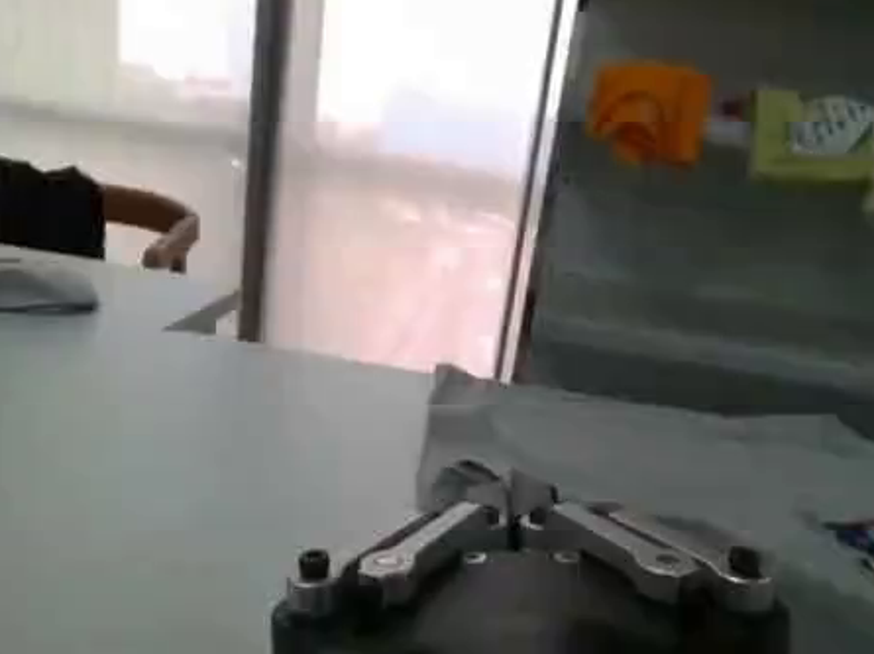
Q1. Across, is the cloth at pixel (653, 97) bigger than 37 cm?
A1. no

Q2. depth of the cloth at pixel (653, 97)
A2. 100.6 cm

